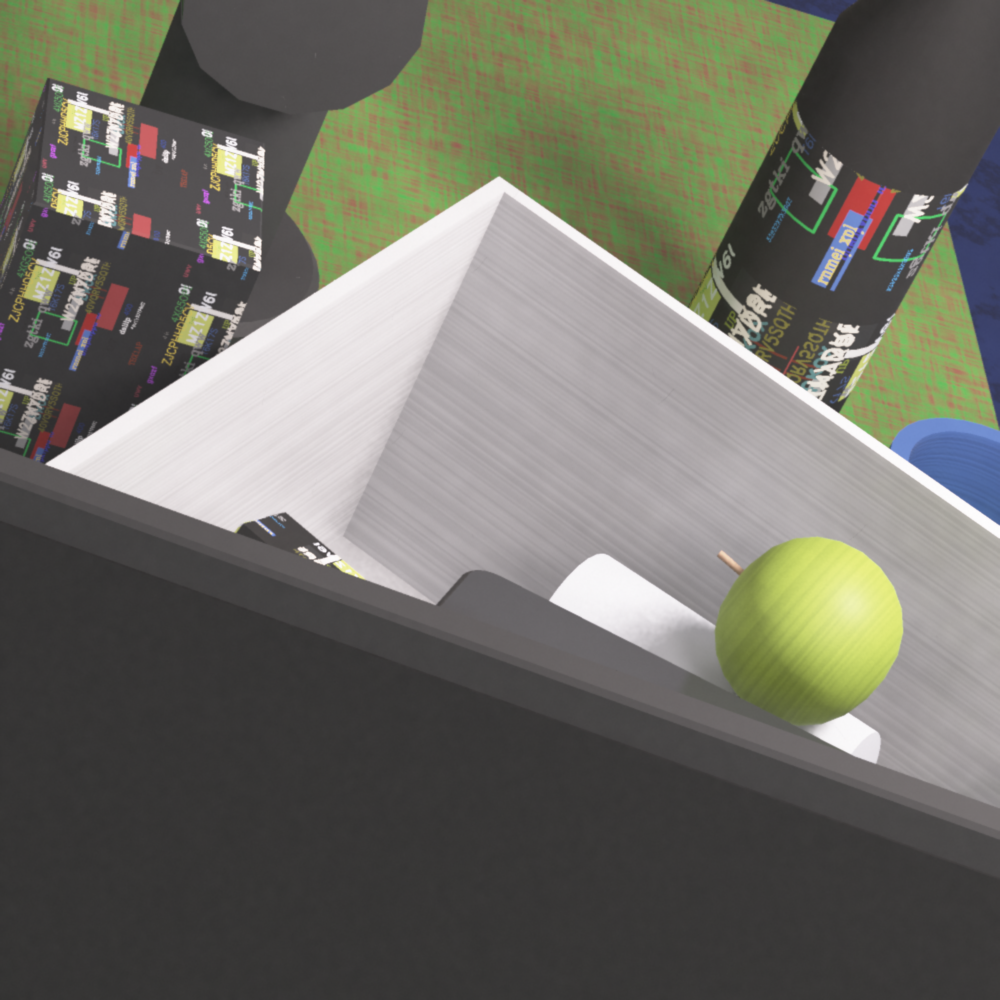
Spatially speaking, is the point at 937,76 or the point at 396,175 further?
the point at 396,175

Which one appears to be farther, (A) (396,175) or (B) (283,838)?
(A) (396,175)

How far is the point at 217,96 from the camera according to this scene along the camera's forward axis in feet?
4.595

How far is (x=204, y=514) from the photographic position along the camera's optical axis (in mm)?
1261

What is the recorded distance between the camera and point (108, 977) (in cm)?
69.3

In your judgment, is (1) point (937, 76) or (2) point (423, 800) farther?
(1) point (937, 76)

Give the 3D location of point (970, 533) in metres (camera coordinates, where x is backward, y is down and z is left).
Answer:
(-1.285, 0.011, -0.159)

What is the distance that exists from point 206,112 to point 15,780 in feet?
2.508

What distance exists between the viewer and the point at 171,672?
648 millimetres

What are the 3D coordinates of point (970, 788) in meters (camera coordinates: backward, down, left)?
(-1.325, 0.101, -0.164)

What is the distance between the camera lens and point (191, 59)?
55.14 inches

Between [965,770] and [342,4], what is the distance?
0.351 meters

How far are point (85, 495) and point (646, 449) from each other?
2.355 feet

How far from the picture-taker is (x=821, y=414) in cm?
129.6

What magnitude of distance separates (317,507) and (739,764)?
28.73 inches

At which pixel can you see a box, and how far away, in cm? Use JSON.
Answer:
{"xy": [117, 261], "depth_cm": 118.3}

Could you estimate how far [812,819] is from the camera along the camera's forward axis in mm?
656

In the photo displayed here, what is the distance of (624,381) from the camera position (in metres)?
1.332
